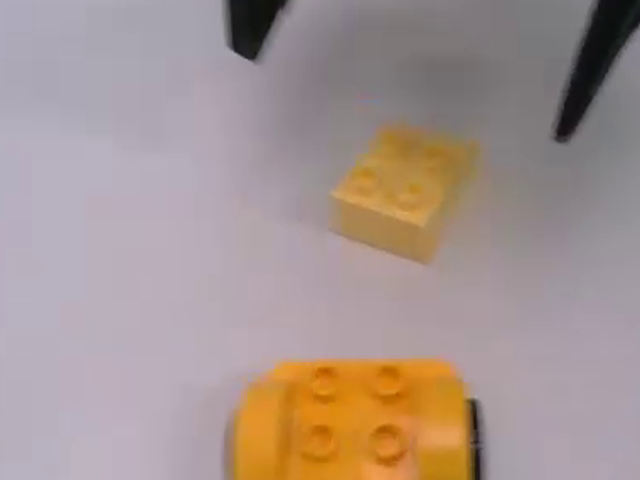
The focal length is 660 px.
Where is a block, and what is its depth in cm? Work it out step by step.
Position in the image: (394, 201)
Edges: (373, 245), (425, 132)
Size in pixels = sqrt((425 - 373)^2 + (245 - 132)^2) = 124 px
True size: about 4.0 cm
Depth = focal length * true size / size in pixels = 660 * 4.0 / 124 = 21.3 cm
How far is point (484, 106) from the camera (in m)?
0.25
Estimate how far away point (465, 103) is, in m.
0.25
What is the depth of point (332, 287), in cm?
21.2
